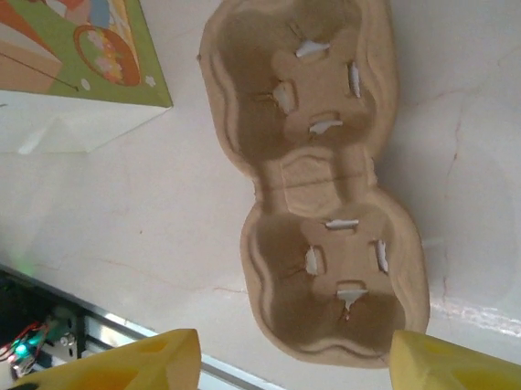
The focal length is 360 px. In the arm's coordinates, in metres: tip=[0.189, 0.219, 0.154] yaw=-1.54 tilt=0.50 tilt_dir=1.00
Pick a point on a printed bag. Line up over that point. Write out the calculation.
Printed bag: pixel (63, 63)
Going straight down, the gripper lands at: (382, 243)
Offset right in the image ≈ -0.175 m
Offset up in the image ≈ 0.099 m
Image right, in the arm's axes = (cos(yaw), sin(yaw)) = (cos(-1.54), sin(-1.54)) = (0.031, -1.000)
Image up, in the arm's axes = (-sin(yaw), cos(yaw)) = (1.000, 0.031)
Move = offset right × image right + offset up × image up = -0.175 × (0.031, -1.000) + 0.099 × (1.000, 0.031) = (0.094, 0.178) m
New position = tip + move = (0.189, 0.219) + (0.094, 0.178) = (0.283, 0.397) m
Distance to move = √(0.094² + 0.178²) = 0.201 m
Lined up to begin with (within 0.02 m)? 0.201 ≥ 0.02, so no
